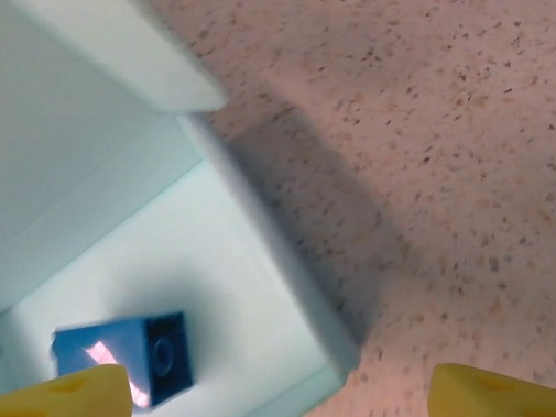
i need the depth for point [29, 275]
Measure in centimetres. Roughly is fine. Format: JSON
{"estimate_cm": 19}

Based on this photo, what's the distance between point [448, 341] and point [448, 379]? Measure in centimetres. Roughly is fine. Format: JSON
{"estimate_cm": 7}

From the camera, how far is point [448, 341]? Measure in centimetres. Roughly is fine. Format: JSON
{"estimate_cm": 15}

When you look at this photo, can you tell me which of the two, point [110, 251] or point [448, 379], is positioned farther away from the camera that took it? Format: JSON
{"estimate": "point [110, 251]"}

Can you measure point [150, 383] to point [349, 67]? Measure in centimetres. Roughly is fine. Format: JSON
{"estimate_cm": 14}

